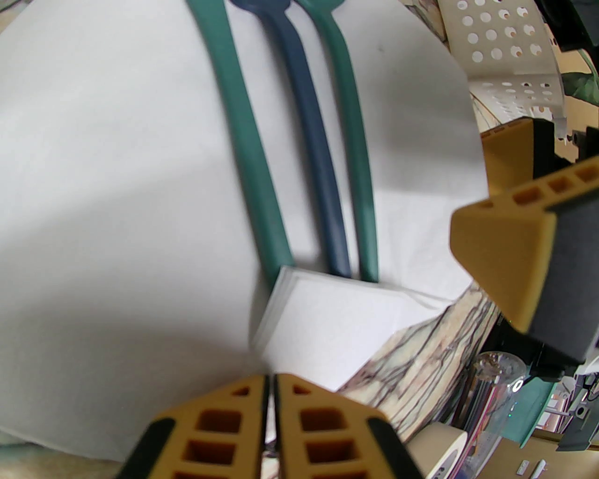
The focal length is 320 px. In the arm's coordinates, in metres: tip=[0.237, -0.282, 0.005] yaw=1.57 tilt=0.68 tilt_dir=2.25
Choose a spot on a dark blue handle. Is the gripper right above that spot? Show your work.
Dark blue handle: pixel (314, 140)
Where the gripper would land: (256, 374)
Error right in the image ≈ 0.013 m
Error up in the image ≈ 0.071 m
Image right, in the arm's axes = (cos(yaw), sin(yaw)) = (cos(1.57), sin(1.57)) = (0.001, 1.000)
Image up, in the arm's axes = (-sin(yaw), cos(yaw)) = (-1.000, 0.001)
Move = error right * image right + error up * image up = 0.013 * (0.001, 1.000) + 0.071 * (-1.000, 0.001) = (-0.071, 0.013) m
Goal = tip + move = (0.237, -0.282) + (-0.071, 0.013) = (0.166, -0.269) m
Length of the move = sqrt((-0.071)^2 + 0.013^2) = 0.072 m
Lined up (within 0.02 m)? 0.072 >= 0.02, so no
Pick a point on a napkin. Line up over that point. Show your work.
Napkin: pixel (116, 164)
Where the gripper would land: (256, 374)
Error right in the image ≈ -0.039 m
Error up in the image ≈ 0.062 m
Image right, in the arm's axes = (cos(yaw), sin(yaw)) = (cos(1.57), sin(1.57)) = (0.001, 1.000)
Image up, in the arm's axes = (-sin(yaw), cos(yaw)) = (-1.000, 0.001)
Move = error right * image right + error up * image up = -0.039 * (0.001, 1.000) + 0.062 * (-1.000, 0.001) = (-0.062, -0.039) m
Goal = tip + move = (0.237, -0.282) + (-0.062, -0.039) = (0.175, -0.321) m
Length of the move = sqrt((-0.062)^2 + (-0.039)^2) = 0.073 m
Lined up already (within 0.02 m)? 0.073 >= 0.02, so no
